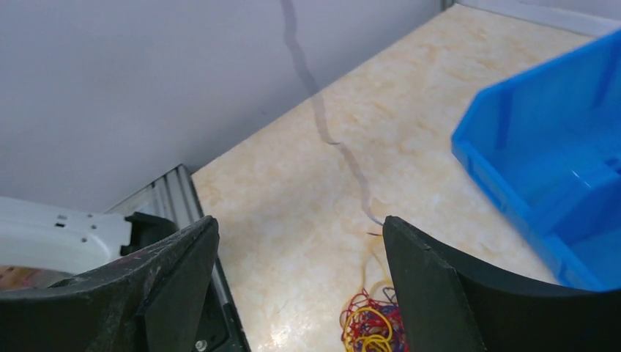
Pixel (158, 213) appears at a camera distance of 61 centimeters.
Of pixel (119, 48) and pixel (280, 318), the one with the larger depth is pixel (119, 48).
Depth comparison of pixel (161, 66) and pixel (116, 248): the farther is pixel (161, 66).
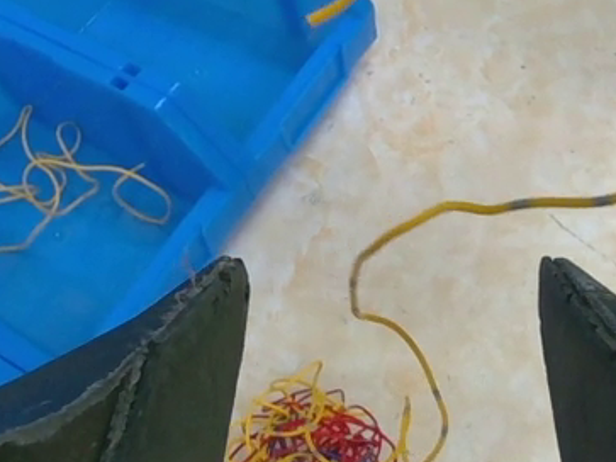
Pixel (19, 401) appears at a camera distance of 8 centimeters.
Of pixel (221, 450) and pixel (24, 267), the one with the larger depth is pixel (24, 267).
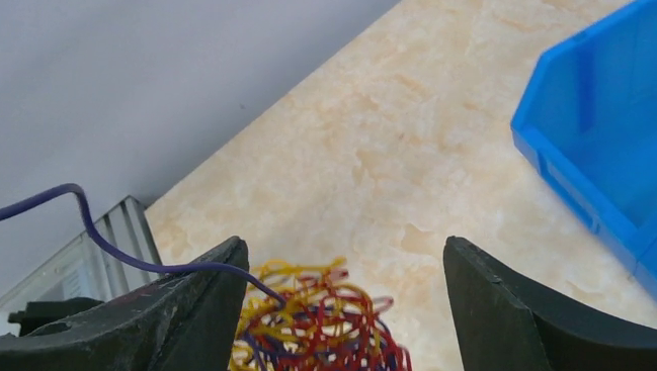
Pixel (405, 312) appears at a camera distance of 38 centimeters.
Of pixel (350, 258) and pixel (454, 67), the one with the larger depth is pixel (454, 67).
